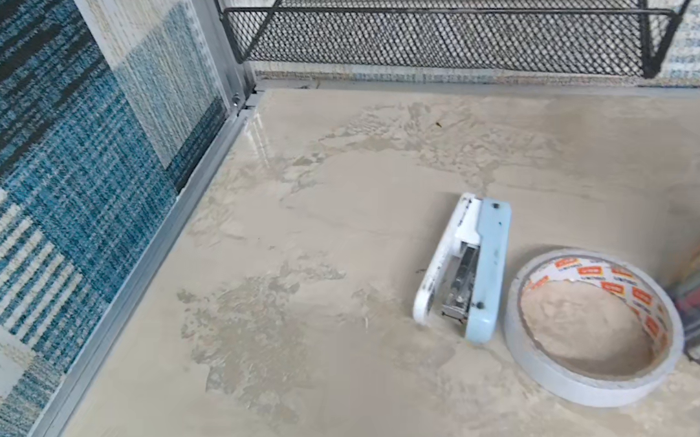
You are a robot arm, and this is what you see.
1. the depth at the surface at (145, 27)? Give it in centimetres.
It's 43.2 cm away.
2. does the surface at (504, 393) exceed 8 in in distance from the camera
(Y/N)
Y
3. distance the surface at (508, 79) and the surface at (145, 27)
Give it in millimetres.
Close to 362 mm.
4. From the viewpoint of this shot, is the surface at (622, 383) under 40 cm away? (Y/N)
Y
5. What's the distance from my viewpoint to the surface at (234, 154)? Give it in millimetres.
That's 449 mm.
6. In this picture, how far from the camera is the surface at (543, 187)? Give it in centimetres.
I'd say 35.9 cm.
